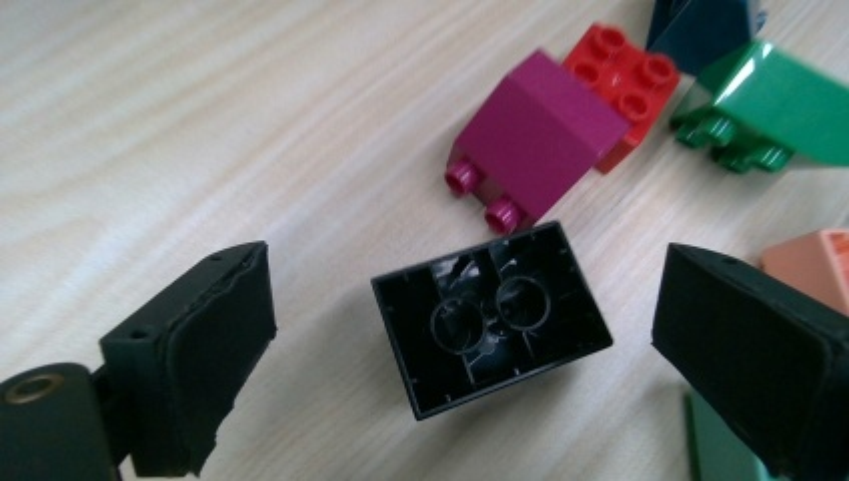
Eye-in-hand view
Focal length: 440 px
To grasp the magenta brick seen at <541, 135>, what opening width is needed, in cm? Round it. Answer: 4 cm
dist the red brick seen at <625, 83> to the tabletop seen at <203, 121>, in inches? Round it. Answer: 5 in
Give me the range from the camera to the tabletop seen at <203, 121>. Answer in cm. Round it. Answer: 13 cm
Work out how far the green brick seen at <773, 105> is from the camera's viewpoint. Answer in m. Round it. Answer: 0.12 m
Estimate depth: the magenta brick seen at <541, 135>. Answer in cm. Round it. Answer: 11 cm
